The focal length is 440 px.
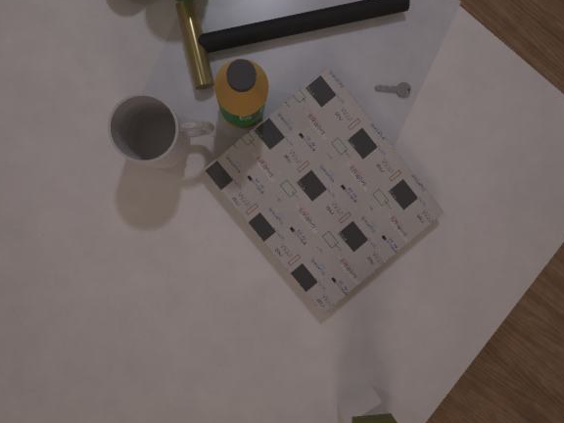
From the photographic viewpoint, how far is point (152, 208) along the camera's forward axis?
0.591 metres

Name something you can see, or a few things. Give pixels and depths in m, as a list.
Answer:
- key [397, 89]: 0.609 m
- hammer [272, 28]: 0.570 m
- box [324, 190]: 0.584 m
- mug [152, 131]: 0.582 m

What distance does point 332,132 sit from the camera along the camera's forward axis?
0.582 m

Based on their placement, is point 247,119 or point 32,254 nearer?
point 247,119

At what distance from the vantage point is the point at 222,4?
0.587m

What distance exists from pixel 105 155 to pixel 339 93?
1.065 feet

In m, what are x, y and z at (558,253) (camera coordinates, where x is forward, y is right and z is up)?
(1.620, 1.009, -0.151)

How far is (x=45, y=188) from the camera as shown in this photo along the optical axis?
1.896ft

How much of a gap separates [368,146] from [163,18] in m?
0.326

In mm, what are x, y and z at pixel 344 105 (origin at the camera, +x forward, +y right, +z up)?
(582, 83, 141)

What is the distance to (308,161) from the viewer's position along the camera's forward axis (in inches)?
22.87

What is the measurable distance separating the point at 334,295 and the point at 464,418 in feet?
4.420

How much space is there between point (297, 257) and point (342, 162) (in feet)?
0.461

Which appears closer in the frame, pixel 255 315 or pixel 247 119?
pixel 247 119

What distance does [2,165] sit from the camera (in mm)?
572

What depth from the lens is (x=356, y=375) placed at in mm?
627

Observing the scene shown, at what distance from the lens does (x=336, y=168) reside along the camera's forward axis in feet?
1.918
